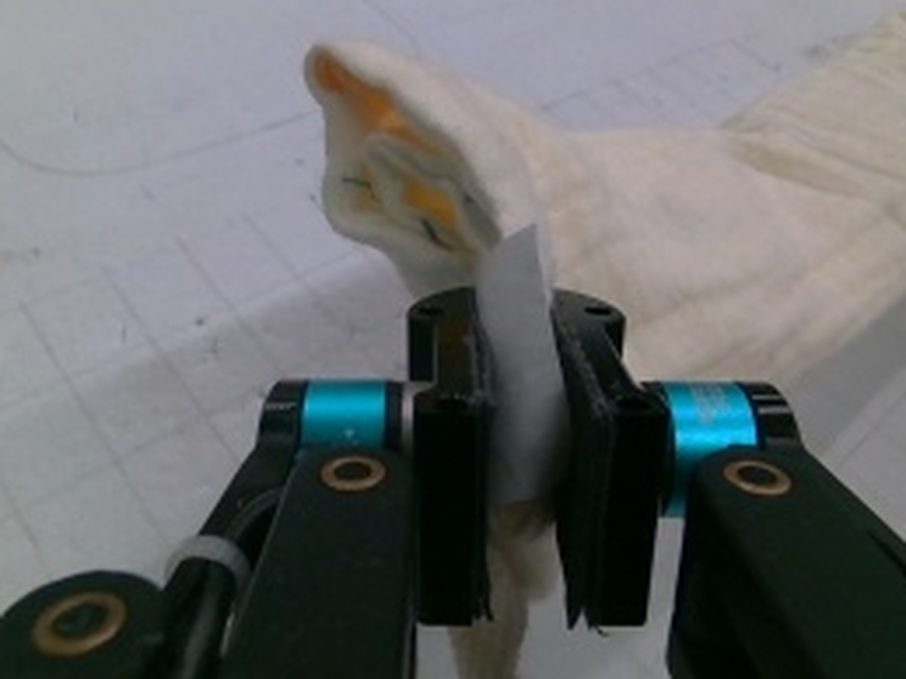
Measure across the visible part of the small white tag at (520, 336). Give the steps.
Actual size ≈ 3.3 cm
Endpoints: (513, 237), (532, 499)
Apparent size = sqrt((532 - 513)^2 + (499 - 237)^2) = 263 px
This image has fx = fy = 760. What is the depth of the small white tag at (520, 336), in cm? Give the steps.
Distance from the camera = focal length * actual size / apparent size = 760 * 3.3 / 263 = 9.5 cm
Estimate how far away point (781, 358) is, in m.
0.145
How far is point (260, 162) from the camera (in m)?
0.221
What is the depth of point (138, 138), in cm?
21.9
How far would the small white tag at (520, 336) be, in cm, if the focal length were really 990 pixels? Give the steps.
Distance from the camera = focal length * actual size / apparent size = 990 * 3.3 / 263 = 12.4 cm
